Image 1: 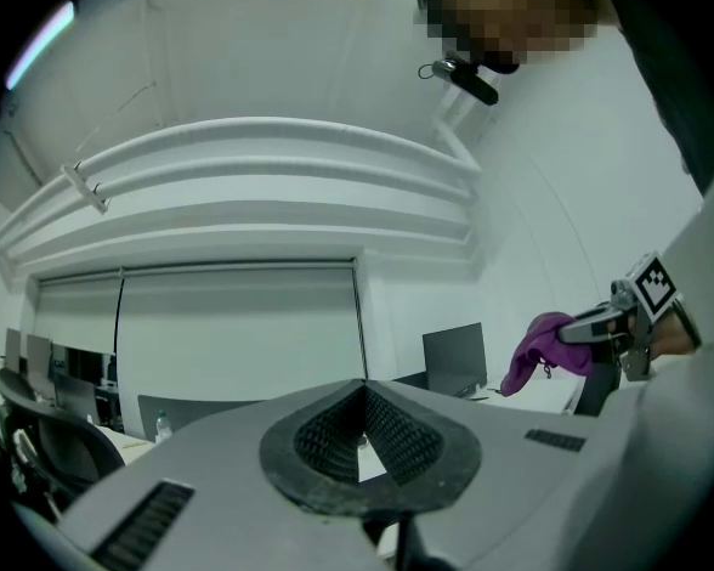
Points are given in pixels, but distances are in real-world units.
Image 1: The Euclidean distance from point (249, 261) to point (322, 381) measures 87.8 cm.
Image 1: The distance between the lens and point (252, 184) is 94.4 cm.
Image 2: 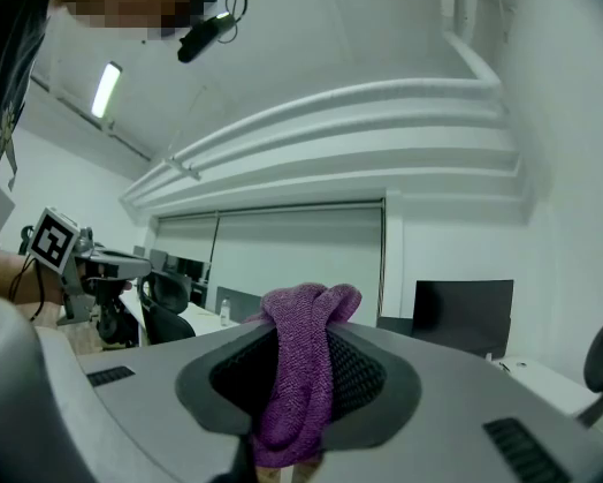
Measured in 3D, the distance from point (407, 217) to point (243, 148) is 122.4 cm.
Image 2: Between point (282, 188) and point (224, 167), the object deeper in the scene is point (224, 167).
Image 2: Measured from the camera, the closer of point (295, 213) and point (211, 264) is point (295, 213).
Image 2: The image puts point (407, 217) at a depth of 97.5 cm.
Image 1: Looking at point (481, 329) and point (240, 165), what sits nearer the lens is point (240, 165).
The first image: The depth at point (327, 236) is 109.2 cm.
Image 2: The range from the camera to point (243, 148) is 113.8 cm.
